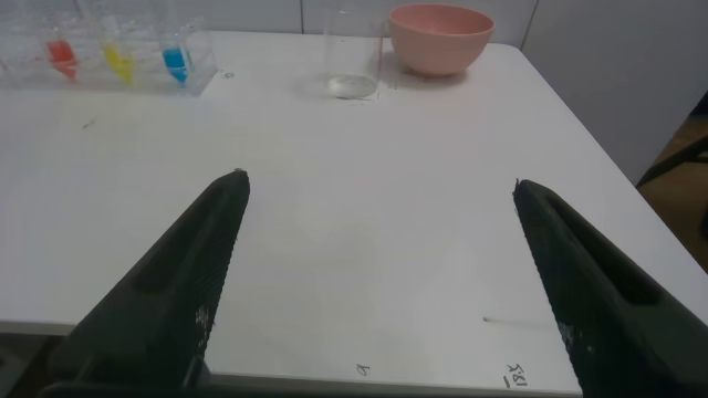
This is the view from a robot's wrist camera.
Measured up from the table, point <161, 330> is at 6.0 inches.
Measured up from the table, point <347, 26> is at 3.5 inches.
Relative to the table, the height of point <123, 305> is 6.0 inches.
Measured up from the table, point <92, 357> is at 6.1 inches.
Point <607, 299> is 6.0 inches above the table.
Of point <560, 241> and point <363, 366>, point <560, 241> is higher.
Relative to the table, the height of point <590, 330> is 5.6 inches.
